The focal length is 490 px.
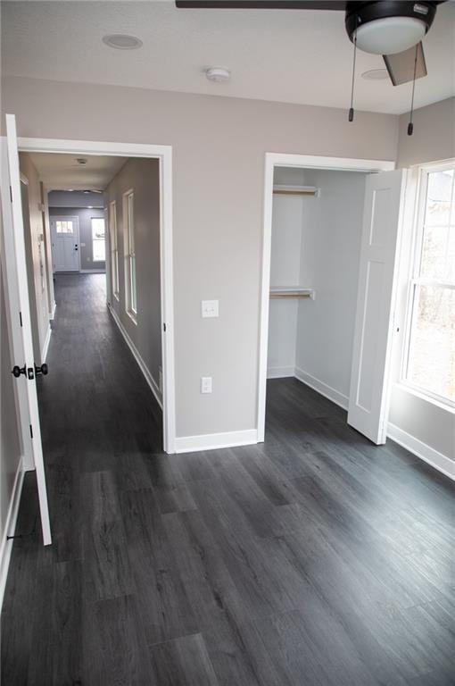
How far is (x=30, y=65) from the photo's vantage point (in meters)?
2.69

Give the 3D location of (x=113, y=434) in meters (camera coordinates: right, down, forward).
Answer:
(-0.94, 0.76, 4.10)

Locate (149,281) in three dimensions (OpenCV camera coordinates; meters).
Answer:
(-0.80, -0.63, 5.07)

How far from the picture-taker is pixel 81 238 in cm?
1725

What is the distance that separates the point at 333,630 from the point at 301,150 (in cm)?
297

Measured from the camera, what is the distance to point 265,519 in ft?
9.62

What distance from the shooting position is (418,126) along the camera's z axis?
356 centimetres

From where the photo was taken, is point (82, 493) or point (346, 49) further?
point (82, 493)

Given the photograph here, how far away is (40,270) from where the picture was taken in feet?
22.6

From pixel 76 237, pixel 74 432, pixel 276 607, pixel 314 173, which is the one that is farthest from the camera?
pixel 76 237

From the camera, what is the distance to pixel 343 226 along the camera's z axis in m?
4.62

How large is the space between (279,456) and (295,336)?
2173 mm

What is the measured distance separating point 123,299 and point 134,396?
3.16m

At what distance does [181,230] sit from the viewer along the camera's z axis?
134 inches

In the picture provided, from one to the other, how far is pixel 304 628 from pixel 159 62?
9.35 feet

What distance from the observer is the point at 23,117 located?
2.93m

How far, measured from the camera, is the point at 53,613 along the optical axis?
219cm

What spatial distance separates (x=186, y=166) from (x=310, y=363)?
2.77 m

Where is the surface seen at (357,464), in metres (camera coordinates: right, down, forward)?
(0.96, 0.89, 3.64)

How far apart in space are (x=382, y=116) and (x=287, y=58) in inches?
58.4

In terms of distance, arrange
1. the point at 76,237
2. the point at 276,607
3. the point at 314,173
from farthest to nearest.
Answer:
the point at 76,237 > the point at 314,173 > the point at 276,607

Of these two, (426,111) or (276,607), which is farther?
(426,111)

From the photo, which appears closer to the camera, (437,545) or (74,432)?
(437,545)
